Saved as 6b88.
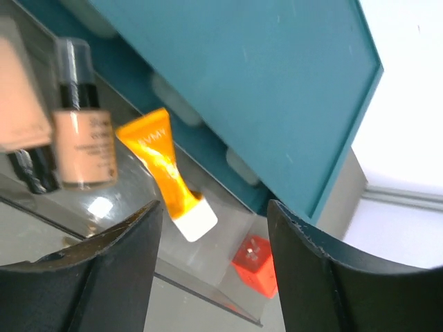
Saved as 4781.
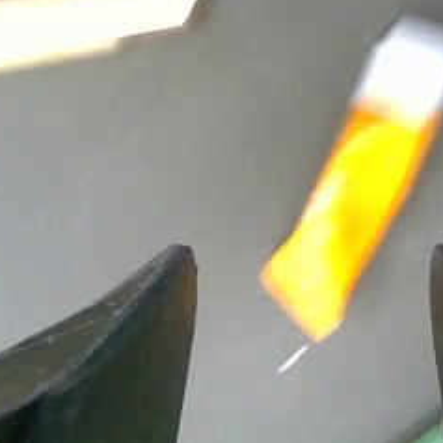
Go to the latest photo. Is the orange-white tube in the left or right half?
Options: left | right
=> right
